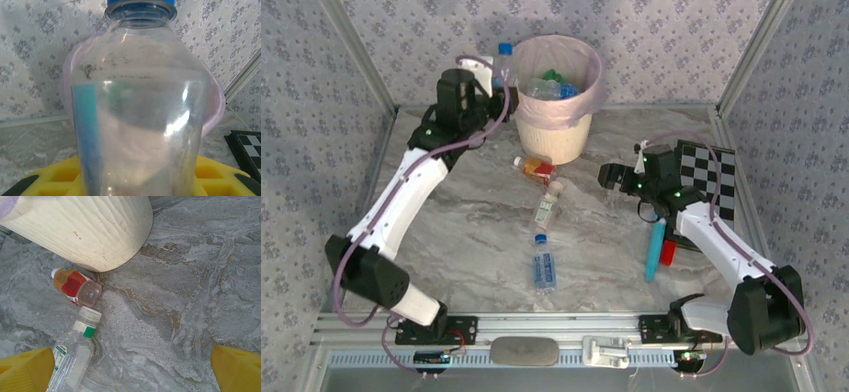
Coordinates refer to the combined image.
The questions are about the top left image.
**Question:** How far is the spot at (27,35) from where the picture was taken? No need to be exact.
**Answer:** That's 337 millimeters.

**Question:** When you look at this photo, can you tell me which of the two, the spot at (212,23) or the spot at (76,177), is positioned farther away from the camera that took it?
**Answer:** My answer is the spot at (212,23).

**Question:** Given the spot at (54,42) and the spot at (246,156), return the one closer to the camera.
**Answer:** The spot at (54,42) is the nearer one.

**Question:** Measure the spot at (246,156) to the spot at (46,174), straight line. No need to be exact.
**Answer:** Estimated: 626 millimeters.

**Question:** Determine whether the spot at (186,16) or the spot at (46,174) is closer to the camera.
**Answer:** The spot at (46,174) is nearer the lens.

